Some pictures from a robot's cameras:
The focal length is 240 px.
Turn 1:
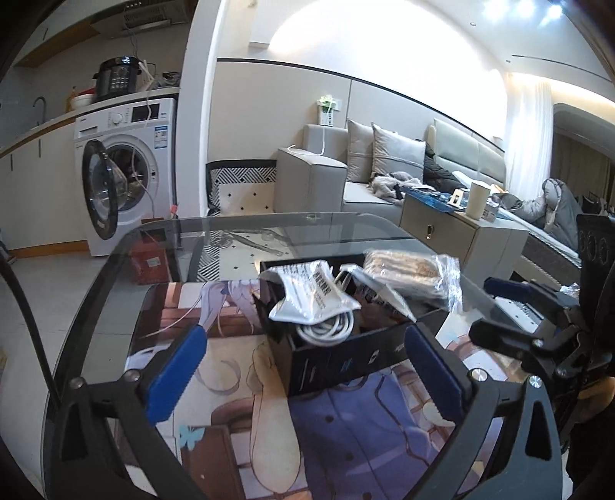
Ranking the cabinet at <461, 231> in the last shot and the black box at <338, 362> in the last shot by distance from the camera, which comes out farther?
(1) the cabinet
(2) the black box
1
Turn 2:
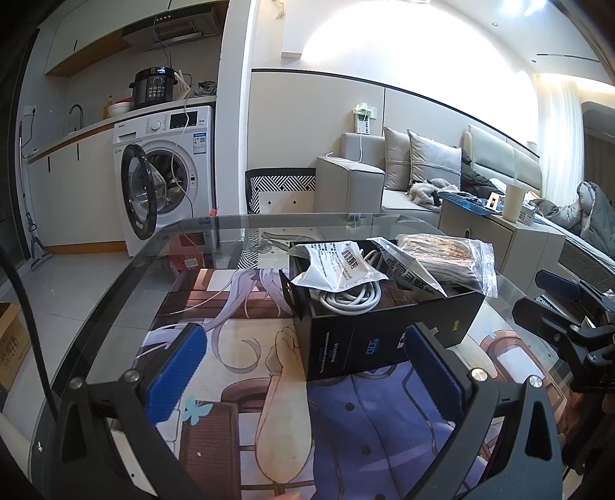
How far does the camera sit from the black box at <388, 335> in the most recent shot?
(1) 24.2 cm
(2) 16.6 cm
2
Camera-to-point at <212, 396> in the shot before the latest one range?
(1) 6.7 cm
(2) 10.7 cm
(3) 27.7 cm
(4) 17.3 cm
4
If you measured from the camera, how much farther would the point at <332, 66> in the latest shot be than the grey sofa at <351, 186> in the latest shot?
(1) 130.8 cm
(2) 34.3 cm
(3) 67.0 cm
2
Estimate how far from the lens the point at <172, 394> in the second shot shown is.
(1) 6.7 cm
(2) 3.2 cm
1
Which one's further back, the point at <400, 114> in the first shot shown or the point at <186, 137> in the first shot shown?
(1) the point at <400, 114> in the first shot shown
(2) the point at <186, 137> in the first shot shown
1
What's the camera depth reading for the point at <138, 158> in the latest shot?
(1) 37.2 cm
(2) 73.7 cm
2
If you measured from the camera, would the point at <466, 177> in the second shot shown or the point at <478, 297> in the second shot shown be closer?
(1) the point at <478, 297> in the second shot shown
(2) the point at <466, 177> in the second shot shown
1
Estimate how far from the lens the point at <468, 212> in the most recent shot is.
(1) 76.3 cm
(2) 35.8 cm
1
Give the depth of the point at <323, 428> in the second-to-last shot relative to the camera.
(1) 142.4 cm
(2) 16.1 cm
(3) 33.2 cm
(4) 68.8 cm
2
